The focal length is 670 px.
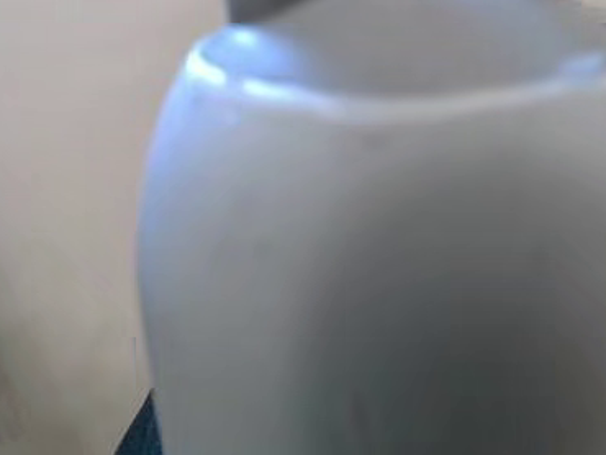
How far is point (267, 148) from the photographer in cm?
11.2

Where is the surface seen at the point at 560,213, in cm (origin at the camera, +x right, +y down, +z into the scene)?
(4.9, -0.3, 13.3)

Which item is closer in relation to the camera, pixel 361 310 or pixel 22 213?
pixel 361 310

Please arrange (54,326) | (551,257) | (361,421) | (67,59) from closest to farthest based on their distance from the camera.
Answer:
(361,421) < (551,257) < (67,59) < (54,326)

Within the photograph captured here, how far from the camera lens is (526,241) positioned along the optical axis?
10.1 cm

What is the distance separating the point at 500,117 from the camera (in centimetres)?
13.3

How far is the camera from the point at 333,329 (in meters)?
0.084

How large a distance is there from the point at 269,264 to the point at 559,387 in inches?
1.75

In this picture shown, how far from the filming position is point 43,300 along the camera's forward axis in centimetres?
55.3

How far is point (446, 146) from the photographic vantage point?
107 millimetres

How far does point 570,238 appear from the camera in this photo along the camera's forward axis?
13.6 cm

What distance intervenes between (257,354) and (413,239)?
0.084 ft

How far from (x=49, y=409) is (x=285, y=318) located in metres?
0.615

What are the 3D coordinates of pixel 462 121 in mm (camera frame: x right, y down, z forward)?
(27, -18, 115)

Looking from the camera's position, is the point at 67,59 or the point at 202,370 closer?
the point at 202,370

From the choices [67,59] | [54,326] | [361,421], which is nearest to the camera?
[361,421]

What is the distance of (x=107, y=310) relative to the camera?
572 mm

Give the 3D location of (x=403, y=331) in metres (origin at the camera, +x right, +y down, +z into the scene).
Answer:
(0.012, 0.013, 0.084)

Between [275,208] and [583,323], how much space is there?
0.058 m

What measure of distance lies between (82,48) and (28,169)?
0.352ft

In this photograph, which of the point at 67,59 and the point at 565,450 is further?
the point at 67,59

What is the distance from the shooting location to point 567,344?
0.334ft
